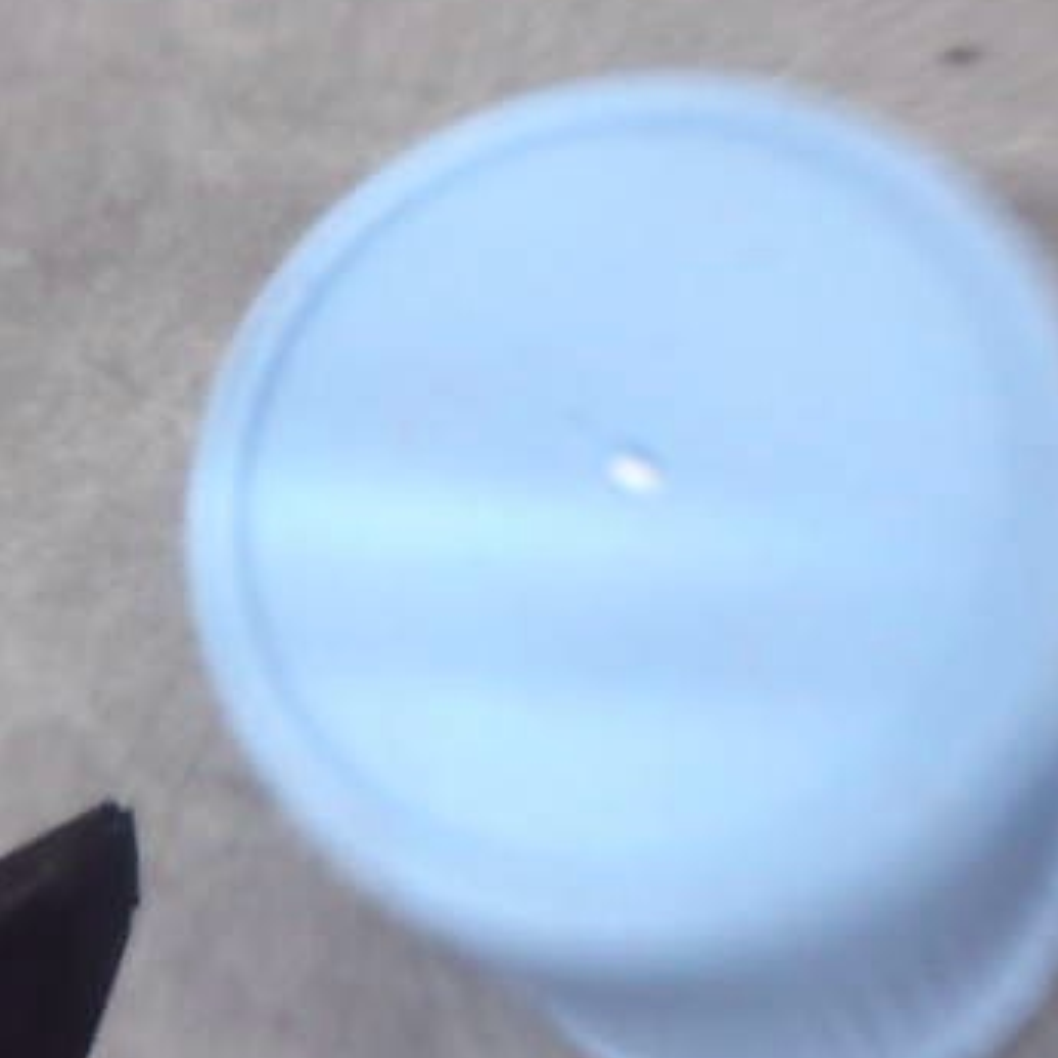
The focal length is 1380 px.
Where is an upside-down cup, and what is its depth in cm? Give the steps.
Position in the image: (654, 599)
Opposite edges: (436, 937), (983, 197)
Span in the image = √((983 - 436)² + (937 - 197)²) = 920 px
True span ≈ 5.5 cm
Depth = focal length · true span / span in the image = 1380 · 5.5 / 920 = 8.2 cm
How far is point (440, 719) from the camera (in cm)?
8.0
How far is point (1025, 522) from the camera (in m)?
0.079
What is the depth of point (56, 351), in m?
0.223
